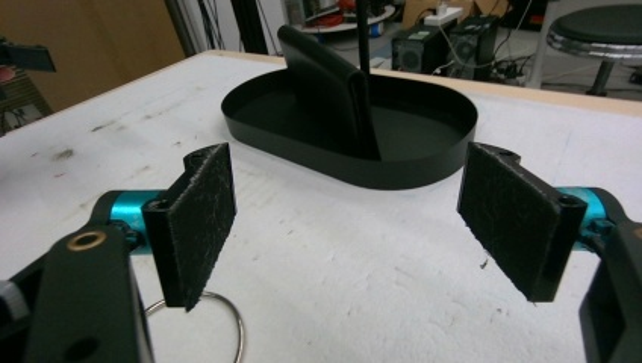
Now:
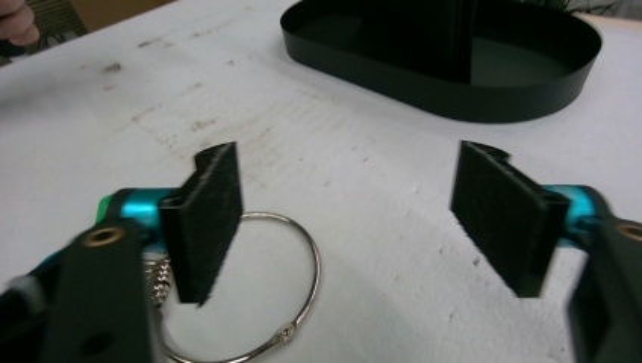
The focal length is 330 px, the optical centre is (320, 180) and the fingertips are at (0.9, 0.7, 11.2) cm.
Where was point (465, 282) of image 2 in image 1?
[367, 340]
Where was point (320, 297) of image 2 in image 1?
out of view
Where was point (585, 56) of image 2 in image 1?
[471, 124]
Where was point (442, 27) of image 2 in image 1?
[349, 114]
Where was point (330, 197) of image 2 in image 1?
[258, 270]
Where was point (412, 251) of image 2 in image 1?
[324, 316]
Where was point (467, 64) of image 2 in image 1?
[374, 144]
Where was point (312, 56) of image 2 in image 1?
[250, 136]
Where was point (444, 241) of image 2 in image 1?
[352, 303]
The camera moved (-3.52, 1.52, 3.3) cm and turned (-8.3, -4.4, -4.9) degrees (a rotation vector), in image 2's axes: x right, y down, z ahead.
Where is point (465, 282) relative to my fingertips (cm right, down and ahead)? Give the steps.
Match in image 1: (367, 340)
Lens distortion: small
Without the rotation = (367, 340) rotated by (8.3, 4.4, 4.9) degrees = (378, 290)
Parallax in x = 378 - 465 = -87 px
Pixels from centre = 378 - 320 = 58 px
Depth = (focal length * move right - pixels from centre * move ahead) / parallax = (330 * (-3.52) - 58 * 3.3) / (-87) = (-1161.6 - 191.4) / (-87) = -1353 / (-87) = 15.6 cm
Right of the camera = (x - centre x) * depth / focal length = (465 - 320) * 15.6 / 330 = 6.9 cm
Down from the camera = (y - centre y) * depth / focal length = (282 - 180) * 15.6 / 330 = 4.8 cm
Offset = (right, down, depth) - fingertips = (6.9, 4.8, 15.6) - (0.9, 0.7, 11.2) = (6.0, 4.1, 4.4) cm
Would the fingertips close on that exact spot? no
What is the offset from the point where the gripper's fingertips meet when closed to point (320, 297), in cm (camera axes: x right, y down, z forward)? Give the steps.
Match in image 1: out of view, so can't triangulate
Estimated depth ≈ 15.9 cm
Right of the camera = (x - centre x) * depth / focal length = (320 - 320) * 15.9 / 330 = 0.0 cm
Down from the camera = (y - centre y) * depth / focal length = (297 - 180) * 15.9 / 330 = 5.6 cm
Offset = (right, down, depth) - fingertips = (0.0, 5.6, 15.9) - (0.9, 0.7, 11.2) = (-0.9, 4.9, 4.7) cm
Would the fingertips close on that exact spot? no
